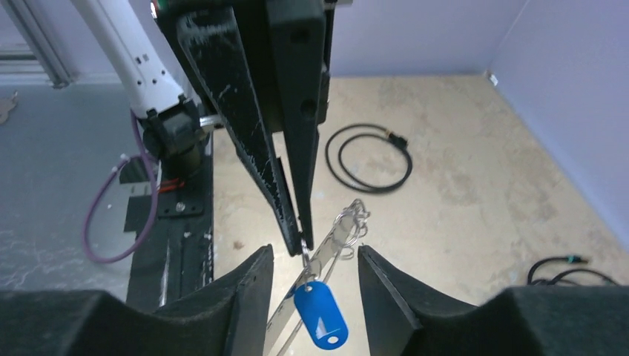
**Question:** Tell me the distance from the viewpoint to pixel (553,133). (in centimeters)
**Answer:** 72.1 cm

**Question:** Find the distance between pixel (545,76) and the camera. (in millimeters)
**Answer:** 730 mm

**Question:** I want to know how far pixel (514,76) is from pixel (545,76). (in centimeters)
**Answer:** 8.9 cm

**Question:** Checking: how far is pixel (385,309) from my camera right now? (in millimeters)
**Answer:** 75 mm

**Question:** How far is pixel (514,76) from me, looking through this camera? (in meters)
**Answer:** 0.813 m

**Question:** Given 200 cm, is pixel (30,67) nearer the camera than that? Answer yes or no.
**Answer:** yes

